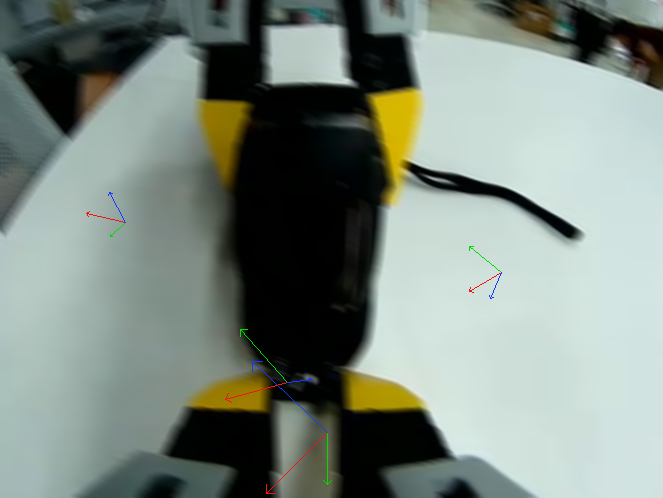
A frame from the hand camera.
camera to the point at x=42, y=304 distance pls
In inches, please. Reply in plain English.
Roughly 5.4 inches.

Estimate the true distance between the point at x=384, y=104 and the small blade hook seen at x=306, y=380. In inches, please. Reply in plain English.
Close to 4.1 inches.

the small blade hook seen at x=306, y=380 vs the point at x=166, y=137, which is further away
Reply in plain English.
The point at x=166, y=137, I'd say.

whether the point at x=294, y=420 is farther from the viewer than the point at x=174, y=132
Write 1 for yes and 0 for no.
0

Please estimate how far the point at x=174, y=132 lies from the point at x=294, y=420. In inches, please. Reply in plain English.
I'd say 8.4 inches.

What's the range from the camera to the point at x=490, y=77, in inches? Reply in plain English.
Depth: 12.8 inches.

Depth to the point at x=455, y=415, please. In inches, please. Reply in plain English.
That's 4.8 inches.

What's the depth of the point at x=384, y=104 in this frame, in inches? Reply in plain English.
Its depth is about 5.0 inches.

